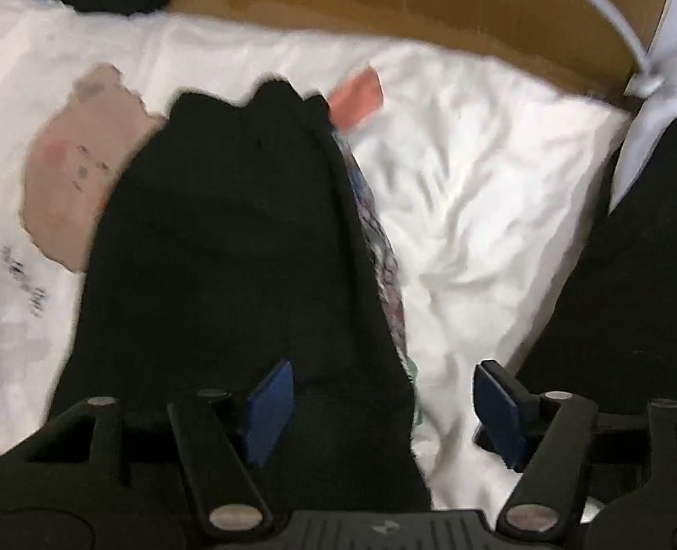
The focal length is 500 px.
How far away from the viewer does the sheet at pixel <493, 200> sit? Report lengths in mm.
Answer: 340
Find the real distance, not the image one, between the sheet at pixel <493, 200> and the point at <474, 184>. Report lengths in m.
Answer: 0.018
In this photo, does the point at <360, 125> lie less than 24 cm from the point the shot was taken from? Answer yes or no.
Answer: no
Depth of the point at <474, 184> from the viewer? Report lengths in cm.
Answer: 34.5
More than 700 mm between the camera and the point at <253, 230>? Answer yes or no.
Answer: no
